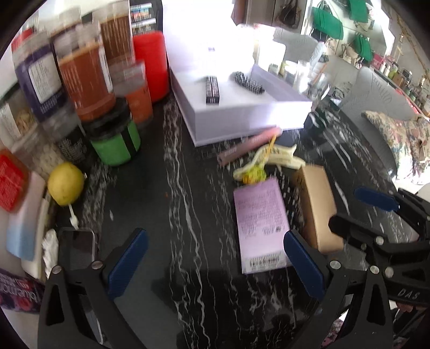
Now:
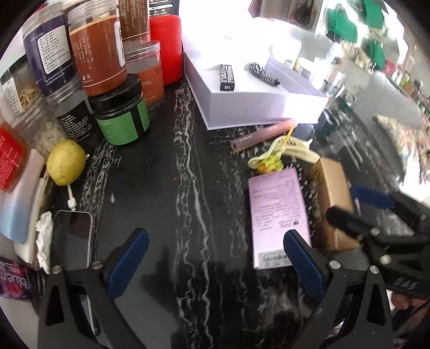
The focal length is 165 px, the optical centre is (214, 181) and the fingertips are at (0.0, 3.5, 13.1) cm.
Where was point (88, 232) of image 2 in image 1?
[92, 248]
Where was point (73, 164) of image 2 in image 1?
[73, 185]
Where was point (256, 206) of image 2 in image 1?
[241, 216]
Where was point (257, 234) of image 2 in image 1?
[243, 241]
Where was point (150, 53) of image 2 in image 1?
[136, 75]
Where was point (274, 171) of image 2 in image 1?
[257, 181]
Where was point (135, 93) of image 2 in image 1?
[124, 115]
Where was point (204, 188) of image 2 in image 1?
[193, 201]
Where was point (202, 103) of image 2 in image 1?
[189, 119]
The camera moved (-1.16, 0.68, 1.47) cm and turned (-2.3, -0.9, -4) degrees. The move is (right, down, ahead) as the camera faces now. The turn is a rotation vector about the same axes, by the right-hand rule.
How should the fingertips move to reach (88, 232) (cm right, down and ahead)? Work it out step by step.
In image 1: (92, 248)
Lens distortion: too large to triangulate
Depth ≈ 12.6 cm
Right of the camera ≈ -12.7 cm
Down from the camera ≈ 5.2 cm
Offset = (right, down, depth) − fingertips = (-12.7, 5.2, 12.6) − (0.0, 3.5, 13.1) = (-12.7, 1.7, -0.5) cm
Between the fingers? no
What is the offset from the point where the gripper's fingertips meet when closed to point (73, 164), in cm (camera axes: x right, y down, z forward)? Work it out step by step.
In image 1: (73, 185)
Lens distortion: too large to triangulate
Depth ≈ 14.0 cm
Right of the camera ≈ -16.4 cm
Down from the camera ≈ -2.0 cm
Offset = (right, down, depth) − fingertips = (-16.4, -2.0, 14.0) − (0.0, 3.5, 13.1) = (-16.4, -5.5, 0.9) cm
Between the fingers? no
